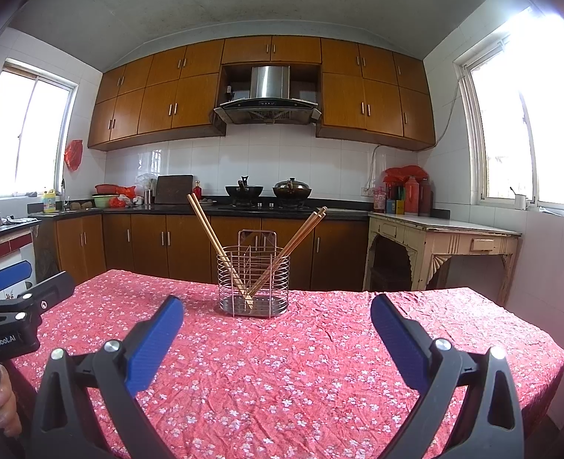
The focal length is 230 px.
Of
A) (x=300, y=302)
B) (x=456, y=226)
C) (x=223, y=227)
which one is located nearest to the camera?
(x=300, y=302)

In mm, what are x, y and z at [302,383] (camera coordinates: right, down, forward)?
(28, 207, 257)

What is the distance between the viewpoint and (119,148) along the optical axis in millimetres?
2028

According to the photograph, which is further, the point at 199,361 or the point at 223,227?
the point at 223,227

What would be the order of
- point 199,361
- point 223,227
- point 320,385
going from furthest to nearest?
point 223,227 > point 199,361 > point 320,385

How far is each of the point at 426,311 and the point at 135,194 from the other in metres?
2.573

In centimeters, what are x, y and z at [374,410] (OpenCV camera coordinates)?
(11.5, 21.9, 19.5)

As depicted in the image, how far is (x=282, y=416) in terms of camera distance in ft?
0.643

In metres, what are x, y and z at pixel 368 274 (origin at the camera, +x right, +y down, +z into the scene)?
(0.614, 0.315, 1.524)

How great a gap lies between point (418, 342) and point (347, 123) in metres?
1.901

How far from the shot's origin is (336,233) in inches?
62.64

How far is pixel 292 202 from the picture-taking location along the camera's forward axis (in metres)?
1.820

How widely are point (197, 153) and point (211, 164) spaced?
0.200 meters

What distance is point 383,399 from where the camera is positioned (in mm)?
212

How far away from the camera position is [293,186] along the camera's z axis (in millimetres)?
1742

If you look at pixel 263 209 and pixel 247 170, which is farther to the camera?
pixel 247 170

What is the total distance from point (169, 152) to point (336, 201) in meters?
1.780

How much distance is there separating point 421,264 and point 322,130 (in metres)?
1.423

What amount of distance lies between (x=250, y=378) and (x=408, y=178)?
6.625 ft

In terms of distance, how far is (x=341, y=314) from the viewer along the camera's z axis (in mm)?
462

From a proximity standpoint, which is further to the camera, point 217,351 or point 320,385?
point 217,351

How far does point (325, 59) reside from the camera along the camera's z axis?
1585 mm

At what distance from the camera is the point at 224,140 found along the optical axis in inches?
81.39
